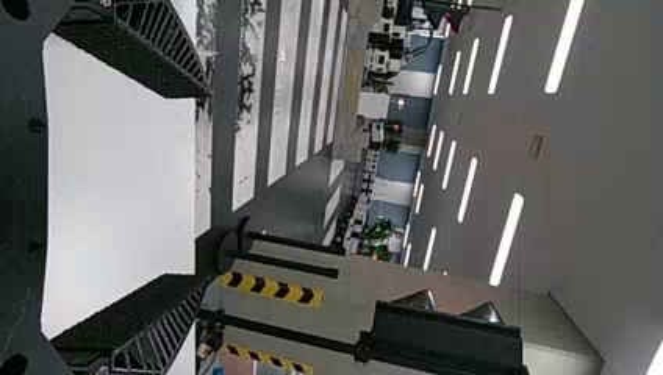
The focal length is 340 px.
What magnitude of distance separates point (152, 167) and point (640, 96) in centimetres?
298.5

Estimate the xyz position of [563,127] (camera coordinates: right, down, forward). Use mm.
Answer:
(2207, -559, 3199)

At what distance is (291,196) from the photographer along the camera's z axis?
4.278m

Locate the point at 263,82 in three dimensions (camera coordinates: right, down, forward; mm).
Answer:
(-558, -851, 2769)

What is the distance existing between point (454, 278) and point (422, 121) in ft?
40.165

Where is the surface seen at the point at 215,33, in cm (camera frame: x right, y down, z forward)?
(-67.9, -88.9, 196.2)

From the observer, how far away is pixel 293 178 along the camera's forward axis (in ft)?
13.755

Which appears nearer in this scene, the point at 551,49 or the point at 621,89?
the point at 621,89

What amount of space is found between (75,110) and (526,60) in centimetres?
526.8

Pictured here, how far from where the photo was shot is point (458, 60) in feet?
31.584

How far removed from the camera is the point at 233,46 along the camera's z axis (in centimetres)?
219.6

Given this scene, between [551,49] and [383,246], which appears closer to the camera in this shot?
[551,49]

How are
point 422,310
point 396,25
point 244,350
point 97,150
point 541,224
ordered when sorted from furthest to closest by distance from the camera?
point 396,25
point 541,224
point 244,350
point 422,310
point 97,150

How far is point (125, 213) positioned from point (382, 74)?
32.484ft

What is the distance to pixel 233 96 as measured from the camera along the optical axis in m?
2.315

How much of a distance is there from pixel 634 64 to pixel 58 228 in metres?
3.297

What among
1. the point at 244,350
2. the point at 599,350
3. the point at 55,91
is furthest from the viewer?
the point at 244,350

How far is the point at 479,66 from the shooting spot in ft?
23.349

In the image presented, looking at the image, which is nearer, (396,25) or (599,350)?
(599,350)

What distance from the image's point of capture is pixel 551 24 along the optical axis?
3881 mm

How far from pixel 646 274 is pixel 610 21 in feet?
6.789

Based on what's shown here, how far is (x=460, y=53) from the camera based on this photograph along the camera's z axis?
9.563 metres

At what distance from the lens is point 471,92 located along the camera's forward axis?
746.7 centimetres
